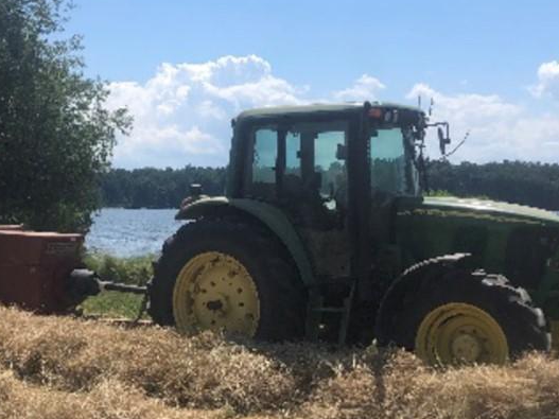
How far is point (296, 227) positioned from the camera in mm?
7362

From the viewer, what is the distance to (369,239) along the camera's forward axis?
705 centimetres

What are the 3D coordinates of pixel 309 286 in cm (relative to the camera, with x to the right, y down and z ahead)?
(23, 61, 719)

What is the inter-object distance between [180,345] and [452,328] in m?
1.87

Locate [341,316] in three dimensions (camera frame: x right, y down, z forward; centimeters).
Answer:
(48, 84, 725)

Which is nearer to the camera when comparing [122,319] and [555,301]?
[555,301]

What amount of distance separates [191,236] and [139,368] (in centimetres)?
165

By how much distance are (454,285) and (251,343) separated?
4.96 feet

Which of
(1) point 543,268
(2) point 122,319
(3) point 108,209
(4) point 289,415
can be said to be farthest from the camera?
(3) point 108,209

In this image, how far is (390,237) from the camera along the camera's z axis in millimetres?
7140

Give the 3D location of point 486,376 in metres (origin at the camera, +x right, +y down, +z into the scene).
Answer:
(1.17, 0.95, 5.30)

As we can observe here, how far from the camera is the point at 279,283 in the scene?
7055 millimetres

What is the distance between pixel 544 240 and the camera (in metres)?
6.82

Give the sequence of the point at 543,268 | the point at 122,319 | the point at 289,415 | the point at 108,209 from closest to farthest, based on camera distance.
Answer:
the point at 289,415 < the point at 543,268 < the point at 122,319 < the point at 108,209

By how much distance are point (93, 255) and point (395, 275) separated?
1261 centimetres

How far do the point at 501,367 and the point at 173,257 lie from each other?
10.1ft

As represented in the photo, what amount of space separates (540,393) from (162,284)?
11.5 ft

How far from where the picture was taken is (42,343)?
21.9ft

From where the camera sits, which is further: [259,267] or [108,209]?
[108,209]

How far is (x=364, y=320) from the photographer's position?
7.14 metres

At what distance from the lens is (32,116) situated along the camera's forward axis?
873 inches

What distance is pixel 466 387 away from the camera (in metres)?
5.22
